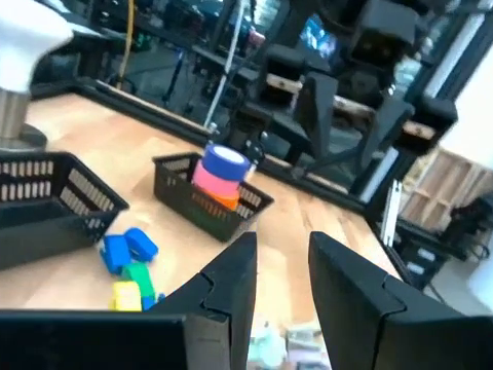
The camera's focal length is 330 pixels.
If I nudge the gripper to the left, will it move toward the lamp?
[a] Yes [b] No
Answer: a
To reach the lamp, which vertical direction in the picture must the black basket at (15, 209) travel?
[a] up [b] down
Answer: a
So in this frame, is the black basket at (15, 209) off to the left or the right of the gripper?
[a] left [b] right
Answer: a
